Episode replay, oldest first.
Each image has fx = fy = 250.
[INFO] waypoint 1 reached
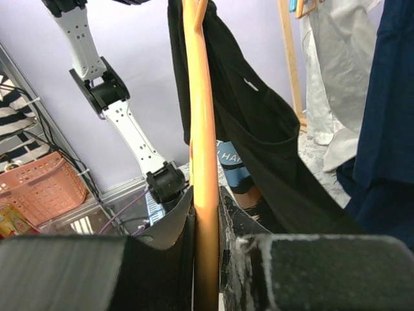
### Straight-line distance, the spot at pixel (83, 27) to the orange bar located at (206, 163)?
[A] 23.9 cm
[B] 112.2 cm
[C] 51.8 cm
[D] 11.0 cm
[C]

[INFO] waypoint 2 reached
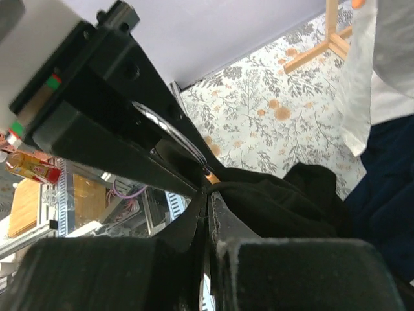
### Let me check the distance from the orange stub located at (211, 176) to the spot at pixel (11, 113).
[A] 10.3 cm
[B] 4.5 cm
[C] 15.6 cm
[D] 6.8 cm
[A]

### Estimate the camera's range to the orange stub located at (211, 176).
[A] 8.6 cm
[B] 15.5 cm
[B]

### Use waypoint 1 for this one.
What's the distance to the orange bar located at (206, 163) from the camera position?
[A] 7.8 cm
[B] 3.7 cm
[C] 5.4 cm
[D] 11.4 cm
[D]

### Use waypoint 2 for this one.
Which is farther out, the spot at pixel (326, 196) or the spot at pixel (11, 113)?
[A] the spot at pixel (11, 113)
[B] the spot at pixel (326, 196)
[B]

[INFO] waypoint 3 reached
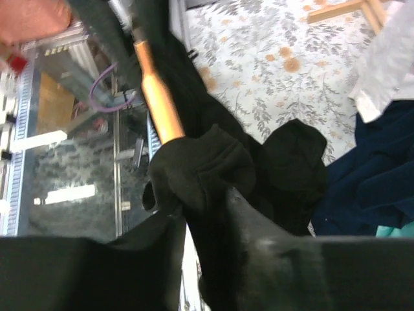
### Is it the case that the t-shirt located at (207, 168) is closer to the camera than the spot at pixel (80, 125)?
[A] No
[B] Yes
[B]

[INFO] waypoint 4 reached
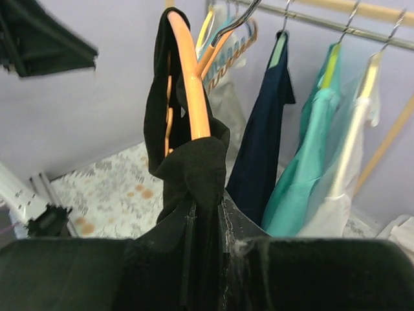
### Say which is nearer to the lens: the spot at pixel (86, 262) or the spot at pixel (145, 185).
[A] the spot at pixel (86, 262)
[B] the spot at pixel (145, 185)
[A]

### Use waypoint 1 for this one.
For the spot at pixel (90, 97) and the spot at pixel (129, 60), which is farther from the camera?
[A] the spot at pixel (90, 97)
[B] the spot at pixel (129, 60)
[B]

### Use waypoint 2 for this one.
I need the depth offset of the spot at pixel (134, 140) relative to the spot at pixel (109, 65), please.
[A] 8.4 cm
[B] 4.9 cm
[B]

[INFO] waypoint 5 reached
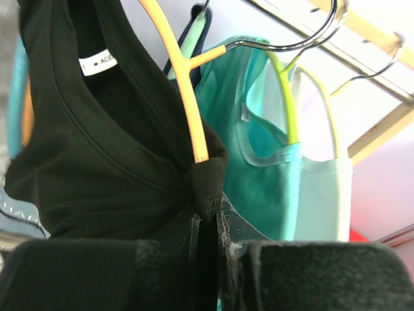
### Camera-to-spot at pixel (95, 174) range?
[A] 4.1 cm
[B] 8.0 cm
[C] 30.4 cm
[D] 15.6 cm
[D]

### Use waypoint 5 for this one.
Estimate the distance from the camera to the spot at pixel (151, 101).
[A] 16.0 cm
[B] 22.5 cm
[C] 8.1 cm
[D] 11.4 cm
[A]

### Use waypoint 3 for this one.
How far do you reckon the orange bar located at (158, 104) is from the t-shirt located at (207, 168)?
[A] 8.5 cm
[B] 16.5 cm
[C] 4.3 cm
[C]

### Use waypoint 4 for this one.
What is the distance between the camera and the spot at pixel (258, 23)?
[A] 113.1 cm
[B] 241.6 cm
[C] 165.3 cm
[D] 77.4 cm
[D]

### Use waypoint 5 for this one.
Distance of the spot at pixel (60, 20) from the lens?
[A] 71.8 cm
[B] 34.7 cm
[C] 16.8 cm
[C]

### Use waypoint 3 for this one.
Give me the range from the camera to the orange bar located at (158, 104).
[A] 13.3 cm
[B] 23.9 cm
[A]

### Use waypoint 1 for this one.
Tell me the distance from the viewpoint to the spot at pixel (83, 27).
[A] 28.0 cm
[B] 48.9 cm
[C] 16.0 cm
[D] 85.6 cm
[B]

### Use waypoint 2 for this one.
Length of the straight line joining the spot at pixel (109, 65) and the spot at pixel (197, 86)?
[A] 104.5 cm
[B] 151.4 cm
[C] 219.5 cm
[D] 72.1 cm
[D]

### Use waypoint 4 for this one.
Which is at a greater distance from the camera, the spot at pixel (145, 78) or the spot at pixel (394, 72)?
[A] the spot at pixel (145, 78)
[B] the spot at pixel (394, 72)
[A]

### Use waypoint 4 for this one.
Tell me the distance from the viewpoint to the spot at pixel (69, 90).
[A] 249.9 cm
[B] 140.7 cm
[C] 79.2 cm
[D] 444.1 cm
[C]

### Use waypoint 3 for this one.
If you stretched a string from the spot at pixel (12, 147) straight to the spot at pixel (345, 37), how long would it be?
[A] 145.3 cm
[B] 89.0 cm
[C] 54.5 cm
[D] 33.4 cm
[B]

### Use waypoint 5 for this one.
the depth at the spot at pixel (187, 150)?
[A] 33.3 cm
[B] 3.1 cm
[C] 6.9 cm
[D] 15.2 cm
[D]

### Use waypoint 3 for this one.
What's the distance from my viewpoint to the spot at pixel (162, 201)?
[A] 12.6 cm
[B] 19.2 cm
[A]

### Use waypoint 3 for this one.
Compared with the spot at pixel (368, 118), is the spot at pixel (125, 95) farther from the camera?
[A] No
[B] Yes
[B]

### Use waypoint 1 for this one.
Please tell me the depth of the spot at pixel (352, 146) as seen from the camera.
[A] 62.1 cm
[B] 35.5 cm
[A]

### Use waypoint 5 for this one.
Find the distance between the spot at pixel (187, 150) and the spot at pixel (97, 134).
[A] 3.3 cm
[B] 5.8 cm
[B]

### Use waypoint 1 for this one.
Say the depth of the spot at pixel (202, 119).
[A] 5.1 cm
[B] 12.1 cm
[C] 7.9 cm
[B]

